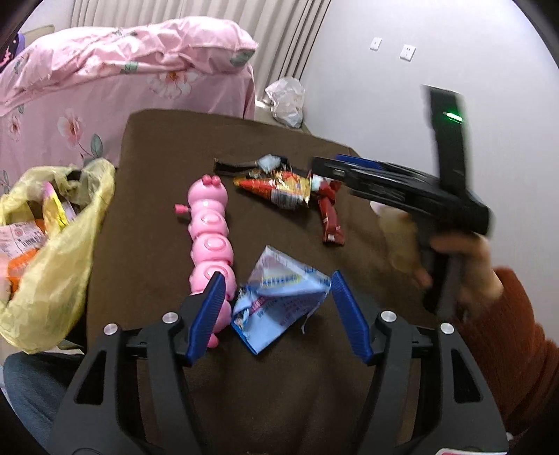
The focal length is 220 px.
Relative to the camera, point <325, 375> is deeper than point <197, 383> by 3.3 centimeters.
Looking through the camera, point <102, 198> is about 15.0 centimeters away.
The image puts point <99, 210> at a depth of 14.4 centimeters.
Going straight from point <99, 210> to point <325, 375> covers 23.9 centimeters.
